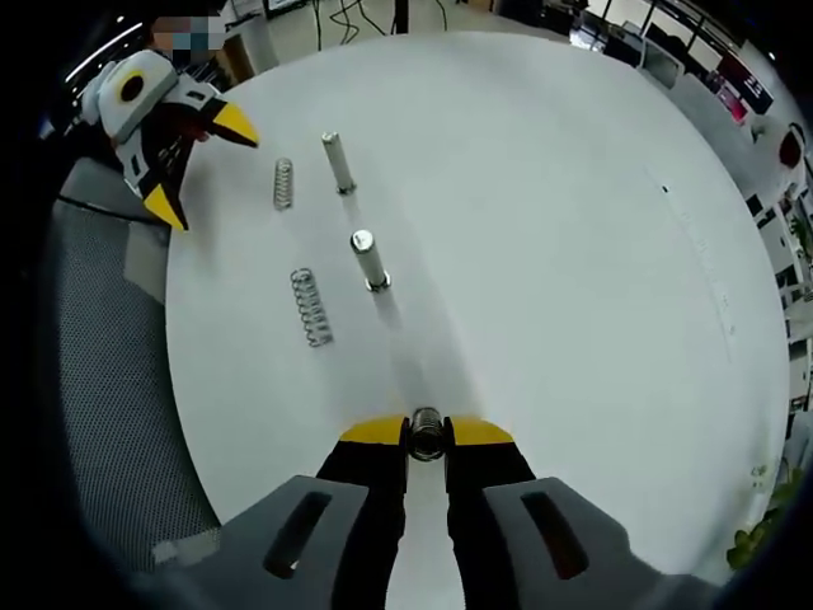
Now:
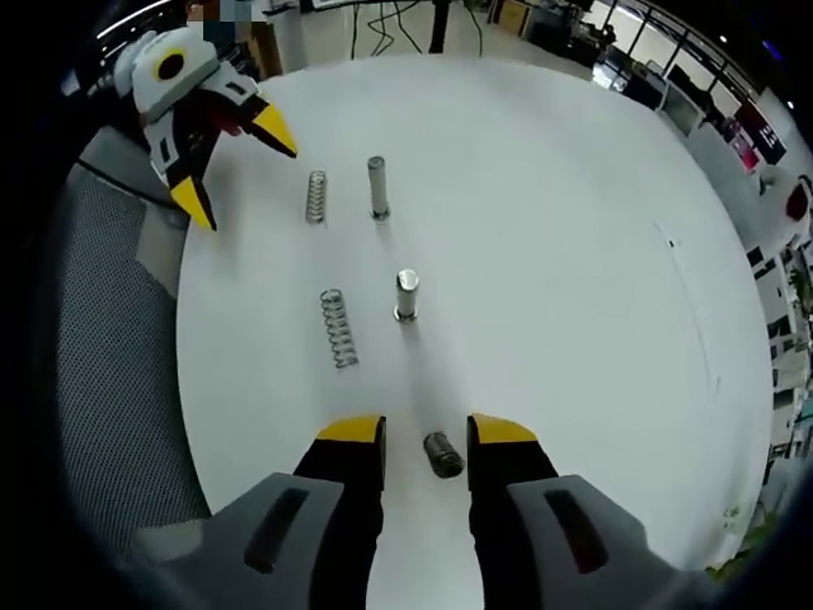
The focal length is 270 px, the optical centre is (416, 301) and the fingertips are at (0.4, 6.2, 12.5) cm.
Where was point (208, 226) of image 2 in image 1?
[182, 228]
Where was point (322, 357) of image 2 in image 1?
[296, 338]
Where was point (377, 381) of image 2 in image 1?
[355, 358]
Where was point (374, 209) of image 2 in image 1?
[339, 185]
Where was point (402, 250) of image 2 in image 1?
[370, 222]
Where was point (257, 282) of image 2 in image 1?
[234, 275]
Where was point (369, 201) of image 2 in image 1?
[333, 179]
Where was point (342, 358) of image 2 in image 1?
[315, 337]
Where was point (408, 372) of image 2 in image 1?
[386, 346]
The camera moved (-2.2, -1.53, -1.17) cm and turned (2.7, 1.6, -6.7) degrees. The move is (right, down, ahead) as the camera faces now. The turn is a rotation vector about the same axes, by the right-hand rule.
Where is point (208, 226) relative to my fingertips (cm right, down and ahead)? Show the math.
Same point in image 1: (182, 228)
Lens distortion: too large to triangulate
Depth ≈ 14.3 cm
Right of the camera ≈ -14.7 cm
Down from the camera ≈ -5.2 cm
Offset = (right, down, depth) − fingertips = (-14.7, -5.2, 14.3) − (0.4, 6.2, 12.5) = (-15.1, -11.4, 1.8) cm
Between the fingers? no
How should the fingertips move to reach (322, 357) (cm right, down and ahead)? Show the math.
Same point in image 1: (296, 338)
Lens distortion: too large to triangulate
Depth ≈ 17.7 cm
Right of the camera ≈ -6.6 cm
Down from the camera ≈ 3.9 cm
Offset = (right, down, depth) − fingertips = (-6.6, 3.9, 17.7) − (0.4, 6.2, 12.5) = (-7.0, -2.3, 5.2) cm
Between the fingers? no
